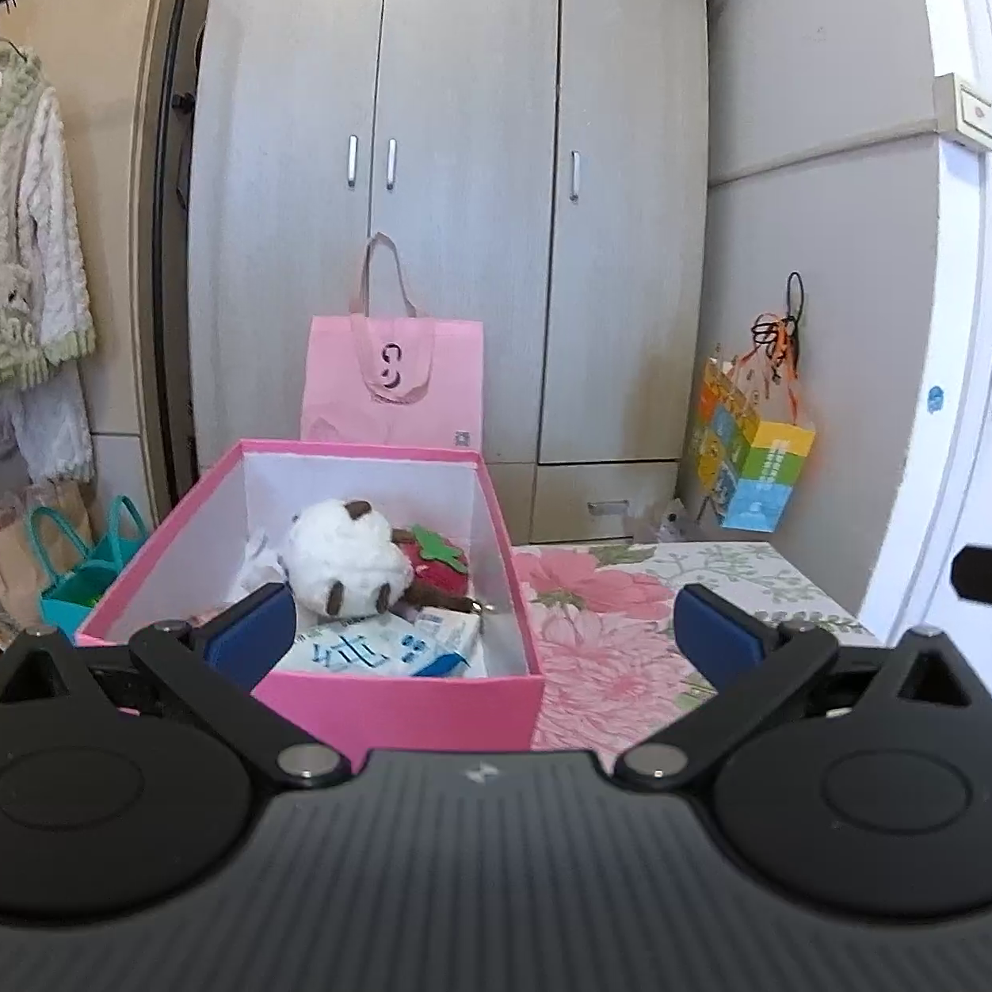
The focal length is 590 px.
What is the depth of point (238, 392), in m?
1.074
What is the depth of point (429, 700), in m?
0.215
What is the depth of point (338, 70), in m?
0.913
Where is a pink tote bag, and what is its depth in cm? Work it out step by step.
Position in the image: (398, 378)
Edge pixels: (310, 335), (483, 344)
Size in the image = sqrt((483 - 310)^2 + (344 - 335)^2) = 173 px
Physical size: about 30.7 cm
Depth = focal length * physical size / size in the image = 590 * 30.7 / 173 = 104.7 cm
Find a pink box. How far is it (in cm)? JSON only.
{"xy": [183, 571], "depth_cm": 33.3}
